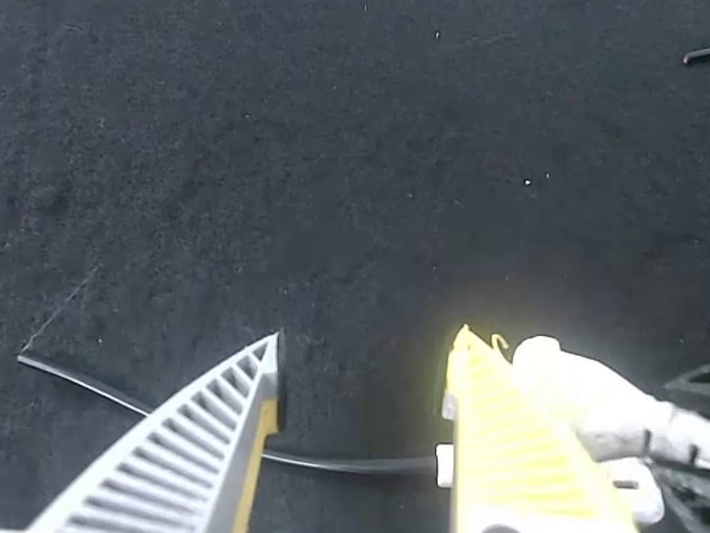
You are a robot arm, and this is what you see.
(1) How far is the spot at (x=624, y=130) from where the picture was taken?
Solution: Roughly 25.3 cm.
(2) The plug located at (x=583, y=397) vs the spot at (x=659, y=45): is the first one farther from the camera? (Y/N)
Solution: N.
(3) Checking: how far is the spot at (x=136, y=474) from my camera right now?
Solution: Roughly 8.4 cm.
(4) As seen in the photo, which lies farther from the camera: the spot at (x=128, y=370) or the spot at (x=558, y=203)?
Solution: The spot at (x=558, y=203).
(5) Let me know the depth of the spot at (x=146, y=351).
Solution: Roughly 19.4 cm.
